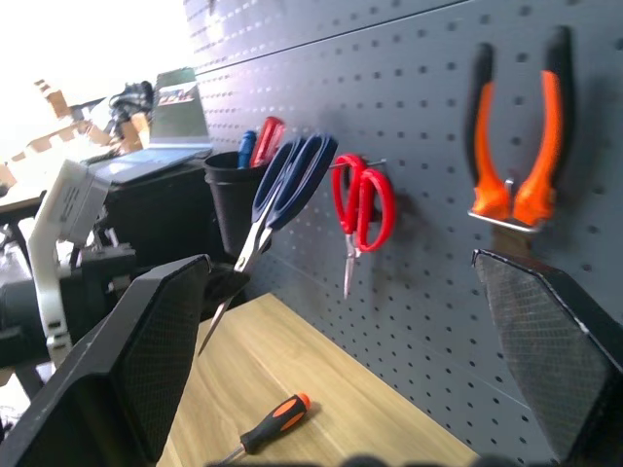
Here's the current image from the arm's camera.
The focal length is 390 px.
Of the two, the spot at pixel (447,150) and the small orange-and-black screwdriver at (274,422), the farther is the small orange-and-black screwdriver at (274,422).
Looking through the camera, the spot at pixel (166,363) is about 7.5 centimeters away.
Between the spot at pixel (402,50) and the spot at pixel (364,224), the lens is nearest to the spot at pixel (402,50).
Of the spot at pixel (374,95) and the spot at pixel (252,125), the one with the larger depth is the spot at pixel (252,125).
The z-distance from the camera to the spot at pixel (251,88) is 51.5 centimeters.
